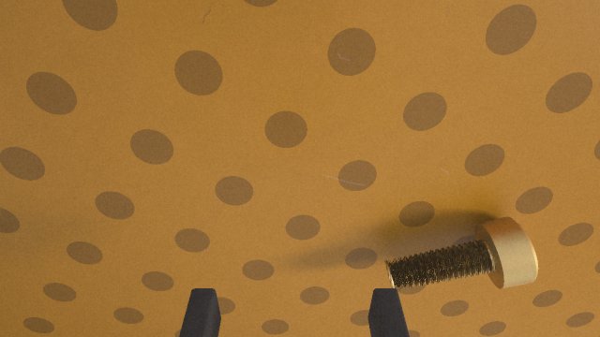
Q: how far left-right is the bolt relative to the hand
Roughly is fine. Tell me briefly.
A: About 87 millimetres to the right.
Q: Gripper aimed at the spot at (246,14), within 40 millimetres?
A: no
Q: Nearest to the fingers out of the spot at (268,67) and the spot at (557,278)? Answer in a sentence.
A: The spot at (268,67) is nearer.
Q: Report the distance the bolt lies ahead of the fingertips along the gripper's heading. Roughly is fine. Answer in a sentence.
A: The bolt is 37 millimetres ahead.
